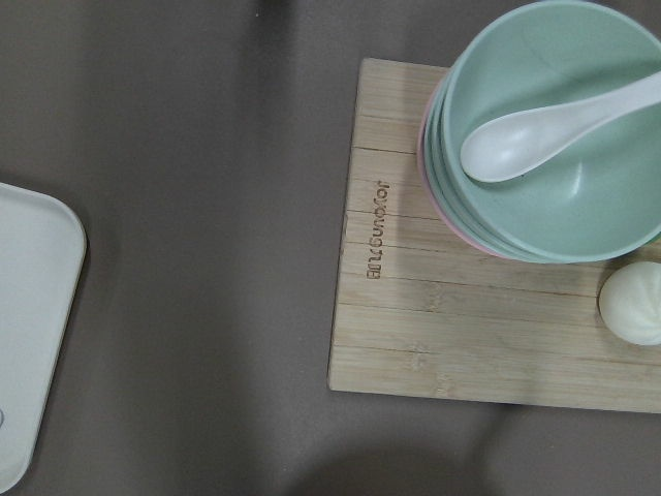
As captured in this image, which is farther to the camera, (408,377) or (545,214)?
(408,377)

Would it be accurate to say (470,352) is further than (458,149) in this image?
Yes

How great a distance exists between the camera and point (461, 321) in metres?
0.352

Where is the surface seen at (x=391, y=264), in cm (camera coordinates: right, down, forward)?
(4.4, 1.3, 34.5)

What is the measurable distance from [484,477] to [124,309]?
30.4 cm

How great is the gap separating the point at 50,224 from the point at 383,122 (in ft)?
0.812

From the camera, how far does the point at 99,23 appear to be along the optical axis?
332 millimetres

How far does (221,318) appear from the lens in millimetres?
353

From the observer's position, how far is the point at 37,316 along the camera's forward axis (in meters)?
0.344

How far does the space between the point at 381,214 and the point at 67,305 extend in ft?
0.766

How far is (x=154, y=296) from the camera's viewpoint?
0.349 meters

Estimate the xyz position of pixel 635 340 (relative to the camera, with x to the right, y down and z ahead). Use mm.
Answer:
(218, 67, 341)

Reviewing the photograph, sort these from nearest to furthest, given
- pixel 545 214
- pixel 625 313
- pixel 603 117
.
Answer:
1. pixel 603 117
2. pixel 545 214
3. pixel 625 313

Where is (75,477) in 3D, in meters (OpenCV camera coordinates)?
(-0.192, 0.174, 0.358)

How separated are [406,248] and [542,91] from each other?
0.437 ft

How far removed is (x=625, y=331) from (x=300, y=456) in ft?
0.835

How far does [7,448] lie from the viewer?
350 mm

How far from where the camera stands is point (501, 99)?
27.6cm

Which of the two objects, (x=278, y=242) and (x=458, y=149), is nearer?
(x=458, y=149)

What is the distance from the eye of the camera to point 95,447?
0.356m

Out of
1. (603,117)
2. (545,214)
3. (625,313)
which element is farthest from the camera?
(625,313)

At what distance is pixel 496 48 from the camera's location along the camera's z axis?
0.247 meters
